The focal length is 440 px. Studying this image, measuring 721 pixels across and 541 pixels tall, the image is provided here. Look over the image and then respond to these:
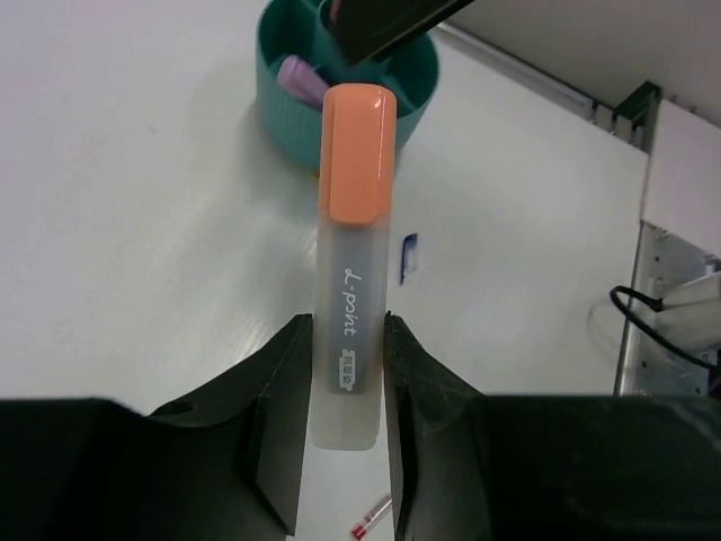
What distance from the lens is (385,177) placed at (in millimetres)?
140

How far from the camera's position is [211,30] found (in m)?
0.436

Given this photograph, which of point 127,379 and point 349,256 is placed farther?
point 127,379

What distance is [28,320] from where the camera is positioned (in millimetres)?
313

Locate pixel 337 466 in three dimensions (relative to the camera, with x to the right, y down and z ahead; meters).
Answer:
(-0.021, 0.146, 0.330)

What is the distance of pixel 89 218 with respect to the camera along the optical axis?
34.7 centimetres

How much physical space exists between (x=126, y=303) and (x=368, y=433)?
26.3 cm

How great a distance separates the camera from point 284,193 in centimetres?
39.5

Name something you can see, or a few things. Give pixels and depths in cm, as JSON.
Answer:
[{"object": "highlighter", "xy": [357, 169], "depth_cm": 13.8}, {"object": "cup", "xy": [283, 118], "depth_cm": 34.7}]

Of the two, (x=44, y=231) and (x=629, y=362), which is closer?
(x=44, y=231)

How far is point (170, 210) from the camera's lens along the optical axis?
0.365m

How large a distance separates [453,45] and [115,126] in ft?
1.237

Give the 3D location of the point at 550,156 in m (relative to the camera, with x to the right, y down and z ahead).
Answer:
(0.206, -0.128, 0.489)

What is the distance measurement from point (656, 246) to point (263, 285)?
0.415 m

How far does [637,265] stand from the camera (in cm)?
46.4

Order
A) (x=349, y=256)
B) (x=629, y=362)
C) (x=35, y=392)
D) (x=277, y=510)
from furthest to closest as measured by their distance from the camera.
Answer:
(x=629, y=362)
(x=35, y=392)
(x=349, y=256)
(x=277, y=510)

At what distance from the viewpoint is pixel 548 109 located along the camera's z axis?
51.4cm

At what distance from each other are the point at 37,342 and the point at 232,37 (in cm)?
32.7
